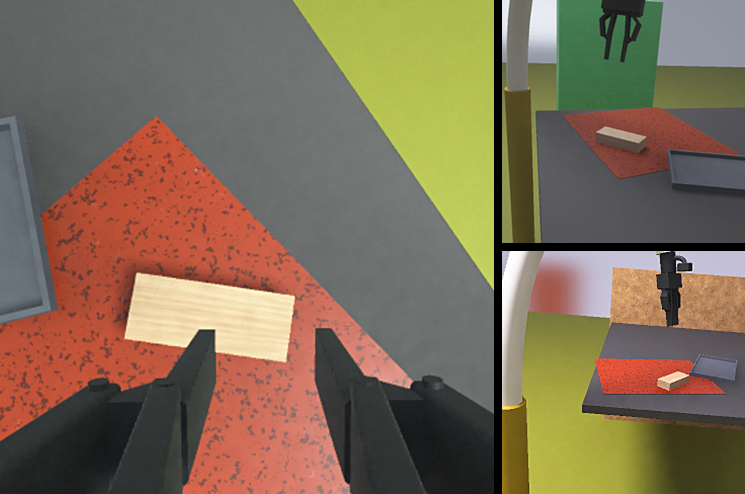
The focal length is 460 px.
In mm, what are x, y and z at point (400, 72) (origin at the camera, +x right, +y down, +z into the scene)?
(377, -428, 1113)

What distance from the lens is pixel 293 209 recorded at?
37.8cm

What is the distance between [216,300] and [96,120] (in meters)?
0.186

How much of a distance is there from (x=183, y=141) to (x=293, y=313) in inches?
6.65

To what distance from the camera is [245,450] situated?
0.349 m

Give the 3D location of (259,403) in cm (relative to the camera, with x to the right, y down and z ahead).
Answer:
(1.0, 12.1, 35.4)

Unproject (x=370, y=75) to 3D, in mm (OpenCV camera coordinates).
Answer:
(304, -420, 1112)

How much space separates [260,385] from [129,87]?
270 millimetres

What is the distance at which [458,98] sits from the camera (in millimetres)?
1102

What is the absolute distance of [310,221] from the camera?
0.376 meters

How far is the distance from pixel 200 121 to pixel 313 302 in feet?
0.583

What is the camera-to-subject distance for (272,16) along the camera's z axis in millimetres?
404

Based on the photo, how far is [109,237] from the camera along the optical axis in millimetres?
374

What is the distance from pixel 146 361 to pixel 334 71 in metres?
0.288

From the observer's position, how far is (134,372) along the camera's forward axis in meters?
0.358

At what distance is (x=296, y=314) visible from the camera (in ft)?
1.194

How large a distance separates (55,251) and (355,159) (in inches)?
10.12

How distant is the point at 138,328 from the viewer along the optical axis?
0.337 meters
